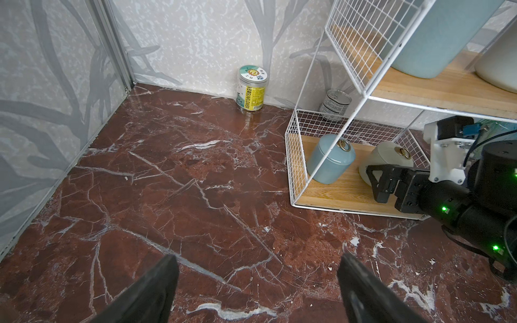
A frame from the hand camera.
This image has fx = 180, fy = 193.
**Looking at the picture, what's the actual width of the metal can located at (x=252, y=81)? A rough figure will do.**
8 centimetres

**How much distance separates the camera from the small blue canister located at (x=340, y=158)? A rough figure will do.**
34 centimetres

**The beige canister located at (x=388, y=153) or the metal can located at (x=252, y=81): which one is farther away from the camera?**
the metal can

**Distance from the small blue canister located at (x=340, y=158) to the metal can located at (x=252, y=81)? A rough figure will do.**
28 centimetres

